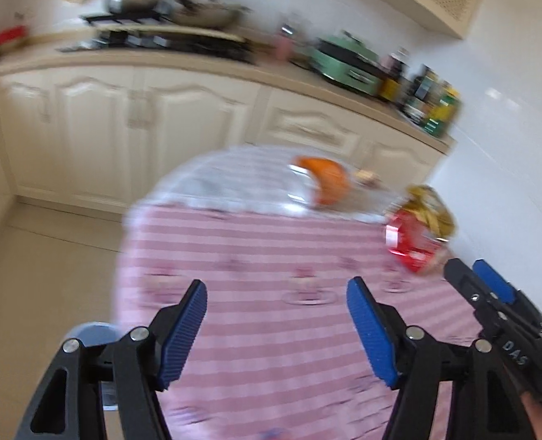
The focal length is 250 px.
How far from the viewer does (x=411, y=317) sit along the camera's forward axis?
28.7 cm

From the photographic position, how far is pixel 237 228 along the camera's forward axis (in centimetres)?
31.4

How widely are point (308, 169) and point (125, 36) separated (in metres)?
0.902

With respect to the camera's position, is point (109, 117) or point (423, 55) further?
point (423, 55)

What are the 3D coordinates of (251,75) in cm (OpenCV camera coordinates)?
(-6.0, -42.5, 66.0)

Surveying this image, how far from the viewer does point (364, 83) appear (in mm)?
804

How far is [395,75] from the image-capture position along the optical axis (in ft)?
2.986

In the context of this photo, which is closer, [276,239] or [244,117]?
[276,239]

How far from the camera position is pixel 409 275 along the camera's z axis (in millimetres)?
346

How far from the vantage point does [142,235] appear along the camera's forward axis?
0.263 m

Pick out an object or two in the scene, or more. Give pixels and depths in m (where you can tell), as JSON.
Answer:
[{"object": "crumpled orange wrapper", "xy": [325, 186], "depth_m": 0.375}, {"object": "pink striped cloth", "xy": [257, 359], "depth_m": 0.207}, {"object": "white wall", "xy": [521, 173]}]

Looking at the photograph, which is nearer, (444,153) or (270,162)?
(270,162)

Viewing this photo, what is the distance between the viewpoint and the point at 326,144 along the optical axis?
0.857 meters

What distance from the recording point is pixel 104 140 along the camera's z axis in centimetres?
74.9

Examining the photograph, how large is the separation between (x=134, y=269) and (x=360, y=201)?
0.381 meters

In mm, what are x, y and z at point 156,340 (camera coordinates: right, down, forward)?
(-38, 40, 71)

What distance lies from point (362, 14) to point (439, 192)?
96.4 centimetres

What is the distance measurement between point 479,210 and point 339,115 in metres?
0.647
